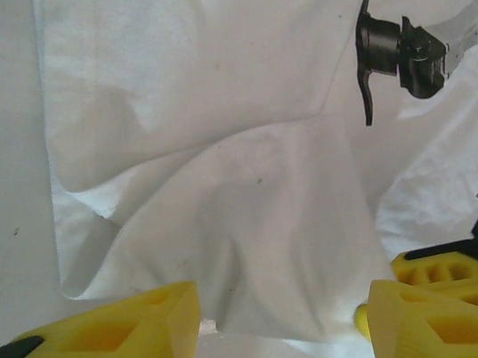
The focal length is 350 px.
> Would the gripper have to move left or right to meet the cloth at x=217, y=159?
left
> Find the depth of the cloth at x=217, y=159.
18.0 cm
